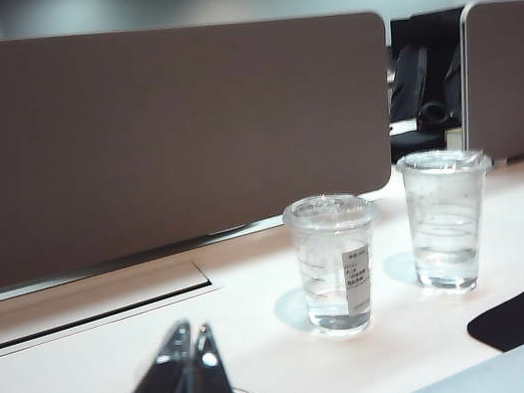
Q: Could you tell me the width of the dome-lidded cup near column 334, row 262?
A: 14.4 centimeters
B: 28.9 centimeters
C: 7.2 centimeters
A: C
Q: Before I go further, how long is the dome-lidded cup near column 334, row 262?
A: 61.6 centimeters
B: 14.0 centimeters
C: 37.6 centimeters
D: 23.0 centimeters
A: B
